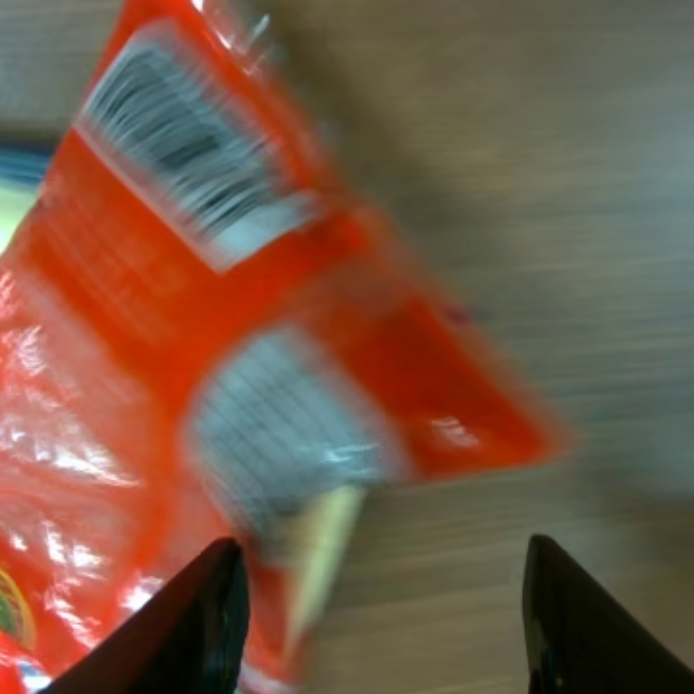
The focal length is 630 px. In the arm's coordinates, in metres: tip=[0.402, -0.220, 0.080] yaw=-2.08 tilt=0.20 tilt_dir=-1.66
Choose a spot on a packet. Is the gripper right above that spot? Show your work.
Packet: pixel (220, 367)
Going straight down, the gripper lands at: (327, 354)
Offset right in the image: about -0.024 m
Offset up in the image: about 0.022 m (measured parallel to the ground, though from here the point appears below the landing spot)
Image right, in the arm's axes = (cos(yaw), sin(yaw)) = (cos(-2.08), sin(-2.08)) = (-0.487, -0.873)
Image up, in the arm's axes = (-sin(yaw), cos(yaw)) = (0.873, -0.487)
Move = offset right * image right + offset up * image up = -0.024 * (-0.487, -0.873) + 0.022 * (0.873, -0.487) = (0.031, 0.010) m
Goal = tip + move = (0.402, -0.220) + (0.031, 0.010) = (0.433, -0.210) m
Distance to move = sqrt(0.031^2 + 0.010^2) = 0.033 m
Lined up (within 0.02 m)? 0.033 >= 0.02, so no
